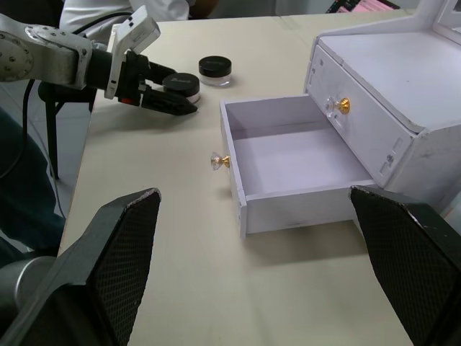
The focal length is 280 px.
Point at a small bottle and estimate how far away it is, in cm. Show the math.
Pixel: (215, 68)
Endpoints: (199, 71), (230, 71)
Span in the image = 230 − 199 = 31 px
Real span ≈ 4.9 cm
Depth = focal length × real span ÷ span in the image = 280 × 4.9 ÷ 31 = 44.3 cm
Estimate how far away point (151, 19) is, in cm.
31.5
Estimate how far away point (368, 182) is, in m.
0.22
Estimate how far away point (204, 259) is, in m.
0.24
